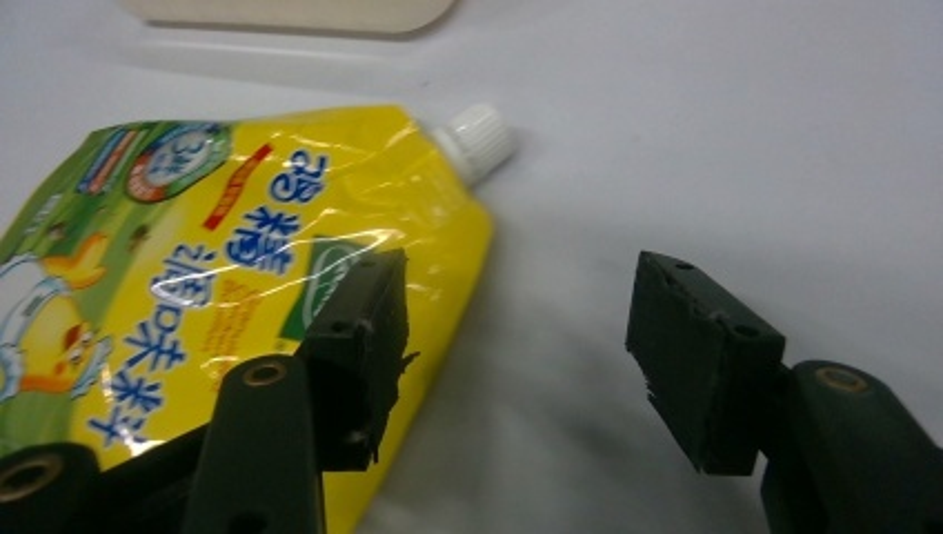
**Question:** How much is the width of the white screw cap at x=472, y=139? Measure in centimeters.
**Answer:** 2.3 cm

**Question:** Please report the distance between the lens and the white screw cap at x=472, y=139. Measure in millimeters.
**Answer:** 163 mm

